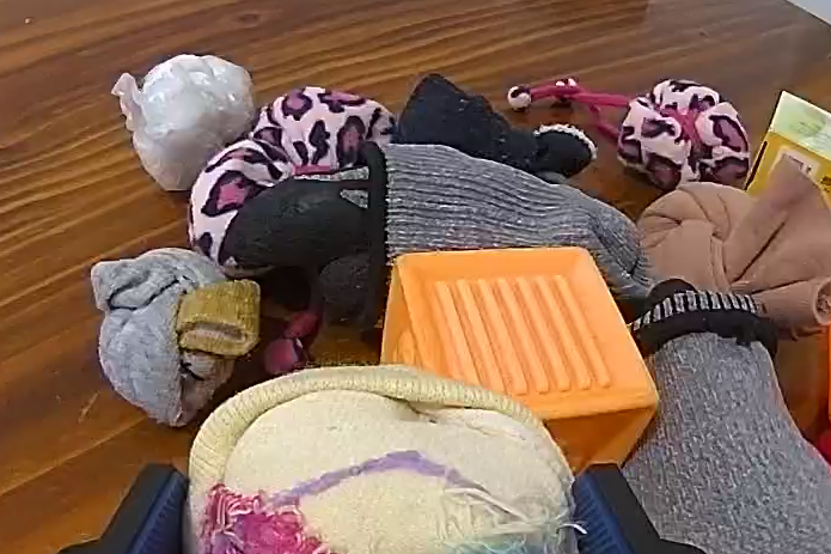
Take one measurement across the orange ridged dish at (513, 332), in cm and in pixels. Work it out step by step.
True span ~ 7.2 cm
Edge pixels: (397, 258), (657, 401)
Span in the image = sqrt((657 - 397)**2 + (401 - 258)**2) = 297 px
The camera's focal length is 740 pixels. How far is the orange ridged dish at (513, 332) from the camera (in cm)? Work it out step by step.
Distance from the camera = focal length * true span / span in the image = 740 * 7.2 / 297 = 17.9 cm
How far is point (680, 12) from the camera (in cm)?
49.2
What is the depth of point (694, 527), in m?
0.153
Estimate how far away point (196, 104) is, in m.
0.265
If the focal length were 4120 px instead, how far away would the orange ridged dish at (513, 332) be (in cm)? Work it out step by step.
Distance from the camera = focal length * true span / span in the image = 4120 * 7.2 / 297 = 99.9 cm
